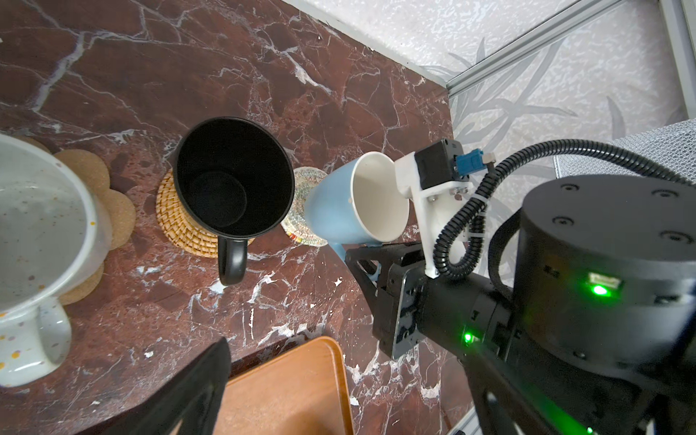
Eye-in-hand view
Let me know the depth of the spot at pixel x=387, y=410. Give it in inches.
15 inches

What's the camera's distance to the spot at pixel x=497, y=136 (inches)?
24 inches

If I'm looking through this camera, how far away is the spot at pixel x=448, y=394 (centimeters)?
48 centimeters

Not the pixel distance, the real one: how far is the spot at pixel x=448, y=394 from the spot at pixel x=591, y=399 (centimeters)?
46 centimeters

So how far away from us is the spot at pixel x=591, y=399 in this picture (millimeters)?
112 millimeters

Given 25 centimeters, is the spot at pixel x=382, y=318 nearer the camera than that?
Yes

